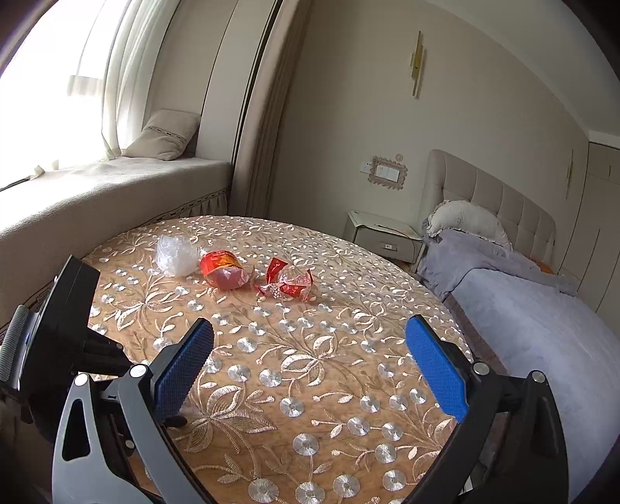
**Find the real distance, not the image one, between pixel (x=271, y=110) and pixel (x=307, y=153).**
503 mm

**depth of pixel (x=405, y=387)**
252 mm

**Pixel (x=271, y=110) closer than pixel (x=207, y=245)? Reply YES or NO.**
NO

**From the camera's point of view, is pixel (x=310, y=183) more than 700 mm away? Reply YES or NO.**
YES

**For pixel (x=330, y=214) and pixel (x=477, y=259), which is farther from the camera?**
Pixel (x=330, y=214)

**How far would I have to move to get from pixel (x=207, y=245) to pixel (x=477, y=259) in a straight line?**
1201 mm

**Can you tell how far pixel (x=307, y=153) is from the camera?**
1528 mm

